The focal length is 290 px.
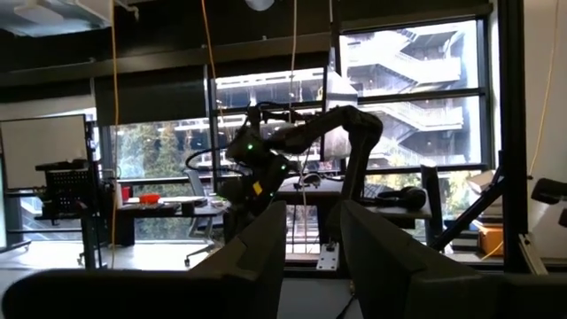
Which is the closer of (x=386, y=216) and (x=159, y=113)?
(x=386, y=216)

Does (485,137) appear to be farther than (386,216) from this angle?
Yes

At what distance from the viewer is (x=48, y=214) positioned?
7.098 ft

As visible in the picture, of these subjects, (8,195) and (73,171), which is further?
(8,195)

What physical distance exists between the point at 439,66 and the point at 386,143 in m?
1.013

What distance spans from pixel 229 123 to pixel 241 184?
2.929 m

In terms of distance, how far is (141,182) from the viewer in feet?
11.461

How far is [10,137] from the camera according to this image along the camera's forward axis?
334.6 cm

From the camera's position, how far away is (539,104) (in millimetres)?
2645

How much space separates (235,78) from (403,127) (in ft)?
6.563

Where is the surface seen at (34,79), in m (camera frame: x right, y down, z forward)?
(-3.097, -1.020, 3.485)

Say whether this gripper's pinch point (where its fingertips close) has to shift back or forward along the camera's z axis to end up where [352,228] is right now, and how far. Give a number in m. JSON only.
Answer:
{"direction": "back", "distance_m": 0.019}

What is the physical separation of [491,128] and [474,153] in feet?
1.031

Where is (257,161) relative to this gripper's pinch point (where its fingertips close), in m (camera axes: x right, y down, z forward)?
(-0.065, -0.020, 0.440)

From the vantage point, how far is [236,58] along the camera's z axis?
128.25 inches

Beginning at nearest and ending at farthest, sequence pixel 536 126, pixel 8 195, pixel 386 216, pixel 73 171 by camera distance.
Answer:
pixel 386 216 → pixel 73 171 → pixel 536 126 → pixel 8 195

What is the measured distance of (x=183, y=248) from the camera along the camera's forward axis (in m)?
3.274

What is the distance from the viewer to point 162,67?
11.069 feet

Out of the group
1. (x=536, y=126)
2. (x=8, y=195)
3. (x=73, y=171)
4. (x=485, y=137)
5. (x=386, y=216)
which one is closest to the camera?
(x=386, y=216)

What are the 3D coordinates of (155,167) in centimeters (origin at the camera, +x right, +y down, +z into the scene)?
(-158.5, 5.7, 346.4)

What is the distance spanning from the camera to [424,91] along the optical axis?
3168mm

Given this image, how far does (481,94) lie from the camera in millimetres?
3086

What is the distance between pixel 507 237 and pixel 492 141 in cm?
300.4

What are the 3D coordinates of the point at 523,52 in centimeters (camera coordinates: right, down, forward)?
(49.0, -22.7, 58.7)

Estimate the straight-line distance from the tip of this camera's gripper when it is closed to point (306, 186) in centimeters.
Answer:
120.7

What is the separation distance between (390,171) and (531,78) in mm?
1538

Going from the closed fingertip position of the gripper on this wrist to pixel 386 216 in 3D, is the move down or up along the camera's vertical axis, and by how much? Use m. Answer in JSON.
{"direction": "down", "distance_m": 0.187}
